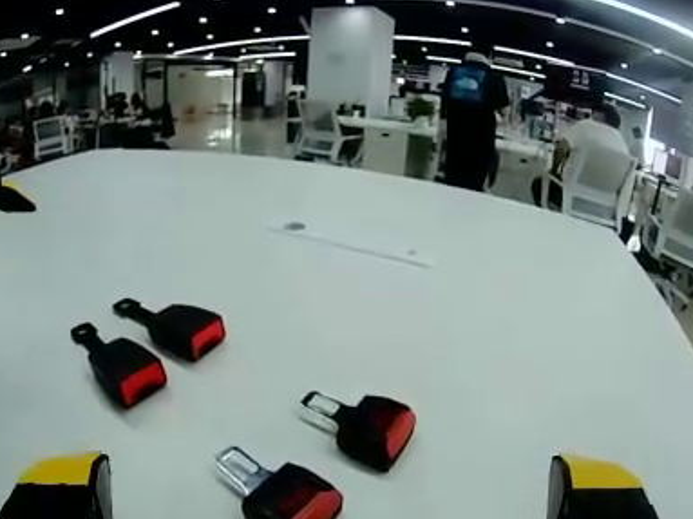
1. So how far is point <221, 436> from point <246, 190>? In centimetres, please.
78.3 cm
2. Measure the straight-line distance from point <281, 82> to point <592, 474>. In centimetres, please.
695.6 cm
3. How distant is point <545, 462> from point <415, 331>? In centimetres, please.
21.0 cm
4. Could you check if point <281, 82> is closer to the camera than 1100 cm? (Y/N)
Y
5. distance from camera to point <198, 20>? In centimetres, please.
550.4 cm
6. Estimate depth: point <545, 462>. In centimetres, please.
25.7 cm
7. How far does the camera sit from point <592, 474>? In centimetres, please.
7.8 cm
